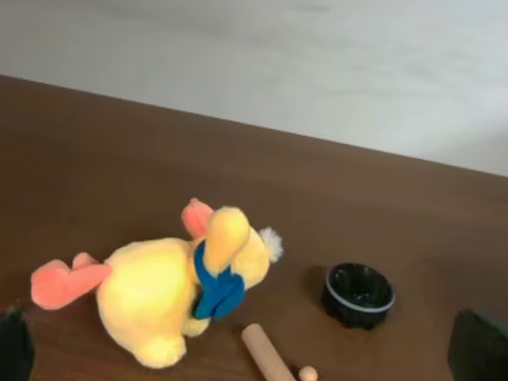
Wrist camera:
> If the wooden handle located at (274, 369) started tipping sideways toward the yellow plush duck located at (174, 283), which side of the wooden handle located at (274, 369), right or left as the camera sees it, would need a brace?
left
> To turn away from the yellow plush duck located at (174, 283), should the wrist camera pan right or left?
right
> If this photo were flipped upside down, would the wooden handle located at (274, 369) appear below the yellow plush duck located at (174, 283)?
no
